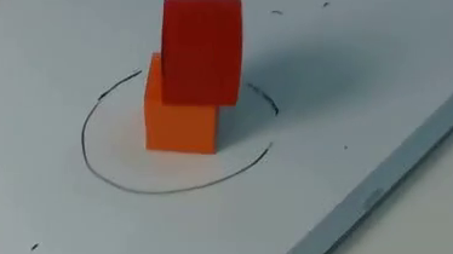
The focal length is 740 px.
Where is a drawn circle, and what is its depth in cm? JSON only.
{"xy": [115, 155], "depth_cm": 53.2}
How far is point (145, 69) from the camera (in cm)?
58.7
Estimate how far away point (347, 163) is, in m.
0.51
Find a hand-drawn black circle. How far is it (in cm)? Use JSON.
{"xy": [256, 88], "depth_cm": 56.5}
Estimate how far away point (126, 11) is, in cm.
63.6
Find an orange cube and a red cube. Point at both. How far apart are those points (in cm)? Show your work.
Orange cube: pixel (177, 127), depth ~ 51.0 cm
Red cube: pixel (201, 48), depth ~ 45.8 cm
Gap across the image ~ 4.3 cm
Depth gap = 51.0 - 45.8 = 5.2 cm
Distance = sqrt(gap across the image**2 + depth gap**2) = sqrt(4.3**2 + 5.2**2) = 6.7 cm
